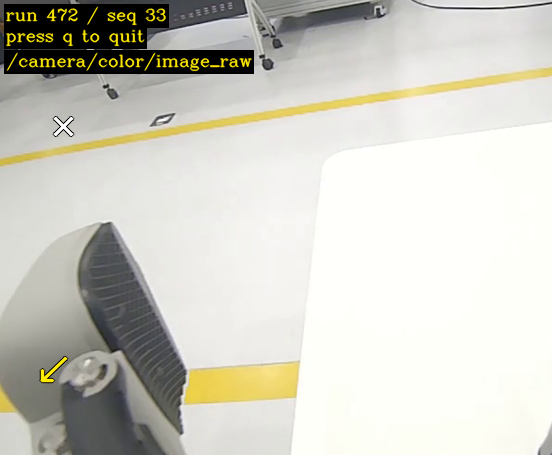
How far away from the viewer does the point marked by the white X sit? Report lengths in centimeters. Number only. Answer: 305
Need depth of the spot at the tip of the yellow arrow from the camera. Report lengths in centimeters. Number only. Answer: 9
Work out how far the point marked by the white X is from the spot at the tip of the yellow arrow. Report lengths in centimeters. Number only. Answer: 328
